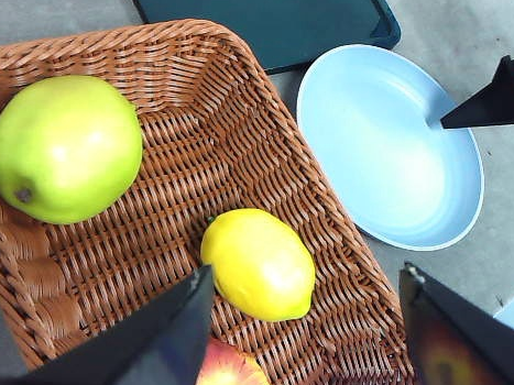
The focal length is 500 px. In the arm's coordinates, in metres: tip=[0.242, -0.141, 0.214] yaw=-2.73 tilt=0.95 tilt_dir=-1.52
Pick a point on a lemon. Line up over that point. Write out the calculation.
Lemon: pixel (259, 263)
Going straight down, the gripper lands at: (153, 382)
Gap right in the image: about 0.038 m
Gap up in the image: about 0.057 m
Image right, in the arm's axes = (cos(yaw), sin(yaw)) = (cos(-2.73), sin(-2.73)) = (-0.916, -0.400)
Image up, in the arm's axes = (-sin(yaw), cos(yaw)) = (0.400, -0.916)
Move = gap right * image right + gap up * image up = 0.038 * (-0.916, -0.400) + 0.057 * (0.400, -0.916) = (-0.012, -0.067) m
New position = tip + move = (0.242, -0.141) + (-0.012, -0.067) = (0.230, -0.208) m
Distance to move = sqrt((-0.012)^2 + (-0.067)^2) = 0.068 m
Lined up already (within 0.02 m)? 0.068 >= 0.02, so no
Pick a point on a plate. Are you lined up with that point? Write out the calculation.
Plate: pixel (389, 152)
Going straight down, the gripper lands at: (153, 382)
Gap right in the image: about 0.185 m
Gap up in the image: about 0.208 m
Image right, in the arm's axes = (cos(yaw), sin(yaw)) = (cos(-2.73), sin(-2.73)) = (-0.916, -0.400)
Image up, in the arm's axes = (-sin(yaw), cos(yaw)) = (0.400, -0.916)
Move = gap right * image right + gap up * image up = 0.185 * (-0.916, -0.400) + 0.208 * (0.400, -0.916) = (-0.086, -0.265) m
New position = tip + move = (0.242, -0.141) + (-0.086, -0.265) = (0.156, -0.406) m
Distance to move = sqrt((-0.086)^2 + (-0.265)^2) = 0.279 m
Lined up (within 0.02 m)? 0.279 >= 0.02, so no
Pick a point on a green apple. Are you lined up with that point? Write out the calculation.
Green apple: pixel (66, 147)
Going straight down, the gripper lands at: (153, 382)
Gap right in the image: about -0.072 m
Gap up in the image: about 0.093 m
Image right, in the arm's axes = (cos(yaw), sin(yaw)) = (cos(-2.73), sin(-2.73)) = (-0.916, -0.400)
Image up, in the arm's axes = (-sin(yaw), cos(yaw)) = (0.400, -0.916)
Move = gap right * image right + gap up * image up = -0.072 * (-0.916, -0.400) + 0.093 * (0.400, -0.916) = (0.103, -0.056) m
New position = tip + move = (0.242, -0.141) + (0.103, -0.056) = (0.345, -0.197) m
Distance to move = sqrt(0.103^2 + (-0.056)^2) = 0.117 m
Lined up (within 0.02 m)? 0.117 >= 0.02, so no
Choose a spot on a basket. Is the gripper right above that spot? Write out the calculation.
Basket: pixel (221, 124)
Going straight down, the gripper lands at: (153, 382)
Gap right in the image: about 0.020 m
Gap up in the image: about 0.175 m
Image right, in the arm's axes = (cos(yaw), sin(yaw)) = (cos(-2.73), sin(-2.73)) = (-0.916, -0.400)
Image up, in the arm's axes = (-sin(yaw), cos(yaw)) = (0.400, -0.916)
Move = gap right * image right + gap up * image up = 0.020 * (-0.916, -0.400) + 0.175 * (0.400, -0.916) = (0.052, -0.168) m
New position = tip + move = (0.242, -0.141) + (0.052, -0.168) = (0.294, -0.309) m
Distance to move = sqrt(0.052^2 + (-0.168)^2) = 0.176 m
Lined up (within 0.02 m)? 0.176 >= 0.02, so no
